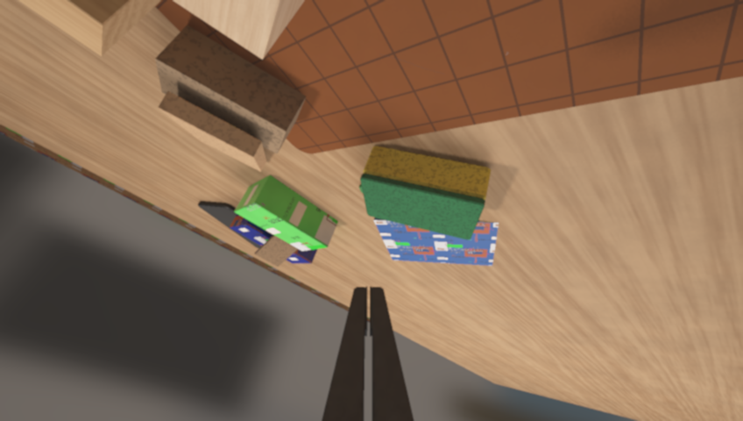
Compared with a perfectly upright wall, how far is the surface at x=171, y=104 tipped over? 22°
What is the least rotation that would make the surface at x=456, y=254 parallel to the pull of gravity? 81°
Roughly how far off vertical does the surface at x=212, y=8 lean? 90°
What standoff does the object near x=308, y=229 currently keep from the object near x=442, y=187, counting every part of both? 11.4 centimeters
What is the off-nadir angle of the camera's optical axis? 63°
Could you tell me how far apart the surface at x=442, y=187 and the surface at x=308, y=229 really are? 19.8 centimeters
